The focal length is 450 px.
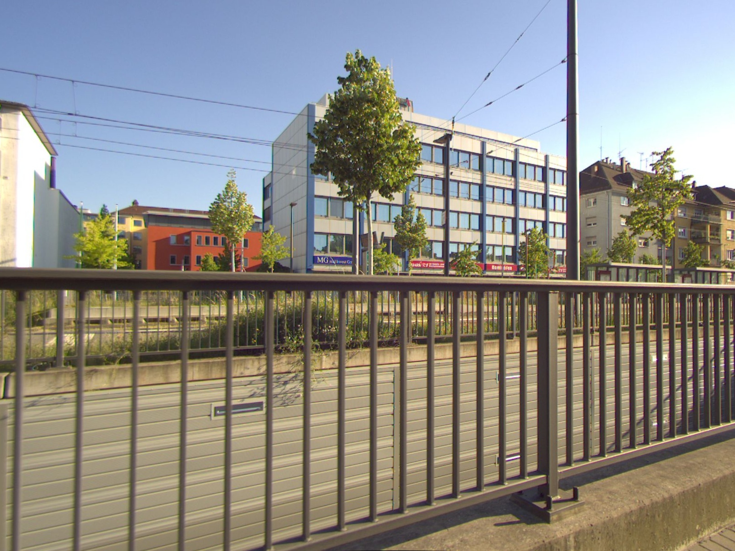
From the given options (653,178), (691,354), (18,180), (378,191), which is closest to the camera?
(691,354)

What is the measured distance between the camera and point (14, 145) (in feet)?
110

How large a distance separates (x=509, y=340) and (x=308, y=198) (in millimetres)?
35448

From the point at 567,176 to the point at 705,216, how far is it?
245ft

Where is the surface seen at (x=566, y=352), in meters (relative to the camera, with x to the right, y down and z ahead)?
(4.26, 1.59, 9.42)

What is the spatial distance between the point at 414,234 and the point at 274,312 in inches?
736

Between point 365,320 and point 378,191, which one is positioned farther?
point 378,191

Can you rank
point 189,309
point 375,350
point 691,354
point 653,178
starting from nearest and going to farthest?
point 691,354 → point 375,350 → point 653,178 → point 189,309

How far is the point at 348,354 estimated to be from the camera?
7.18 metres

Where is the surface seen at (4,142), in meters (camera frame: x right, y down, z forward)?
(-25.02, -8.86, 33.22)

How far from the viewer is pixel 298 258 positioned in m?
43.9

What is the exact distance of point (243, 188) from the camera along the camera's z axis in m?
21.6

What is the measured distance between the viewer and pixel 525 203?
54.7 m

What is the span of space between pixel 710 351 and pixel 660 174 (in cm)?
1275

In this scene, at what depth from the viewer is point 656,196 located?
13193mm

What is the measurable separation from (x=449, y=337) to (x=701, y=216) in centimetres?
7897

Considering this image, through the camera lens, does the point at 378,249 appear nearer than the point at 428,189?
Yes

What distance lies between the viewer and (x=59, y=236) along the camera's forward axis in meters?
46.3

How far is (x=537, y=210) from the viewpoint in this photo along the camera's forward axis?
55.3m

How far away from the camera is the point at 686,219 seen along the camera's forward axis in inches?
2770

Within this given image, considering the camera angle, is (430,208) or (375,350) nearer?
(375,350)

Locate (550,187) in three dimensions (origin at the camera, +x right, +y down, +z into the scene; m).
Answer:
(23.40, -10.87, 56.32)

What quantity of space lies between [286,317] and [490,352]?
3853 mm
